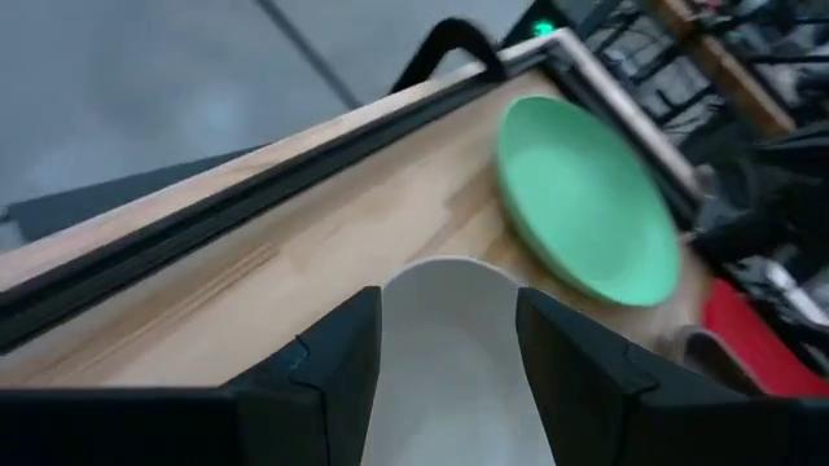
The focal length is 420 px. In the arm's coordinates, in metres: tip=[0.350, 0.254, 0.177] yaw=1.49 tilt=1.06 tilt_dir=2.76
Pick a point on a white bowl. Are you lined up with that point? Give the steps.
White bowl: pixel (454, 413)
Spot straight below the gripper: (294, 434)
Offset right in the image ≈ 0.104 m
Offset up in the image ≈ 0.024 m
Image right, in the arm's axes = (cos(yaw), sin(yaw)) = (cos(1.49), sin(1.49)) = (0.081, 0.997)
Image up, in the arm's axes = (-sin(yaw), cos(yaw)) = (-0.997, 0.081)
Move = offset right × image right + offset up × image up = 0.104 × (0.081, 0.997) + 0.024 × (-0.997, 0.081) = (-0.016, 0.106) m
Target = tip + move = (0.350, 0.254) + (-0.016, 0.106) = (0.334, 0.360) m
Length of the move = √((-0.016)² + 0.106²) = 0.107 m
Lined up (within 0.02 m)? 0.107 ≥ 0.02, so no
